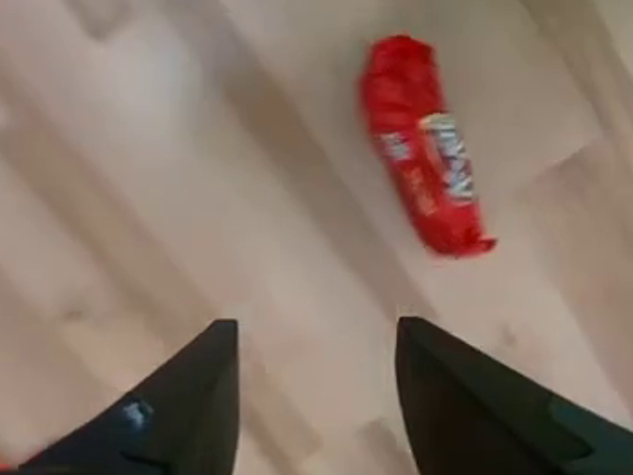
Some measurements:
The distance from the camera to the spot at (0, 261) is 0.23m.
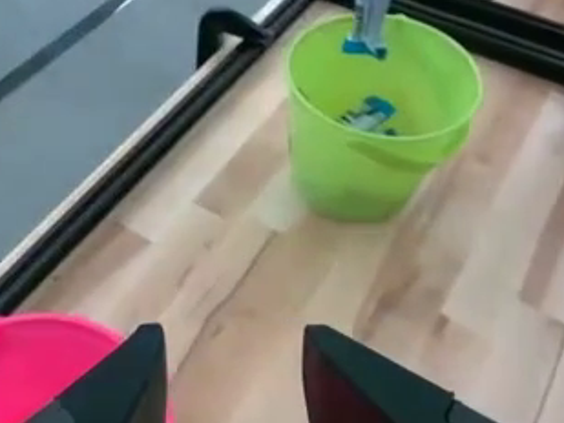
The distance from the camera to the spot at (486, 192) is 0.56m.
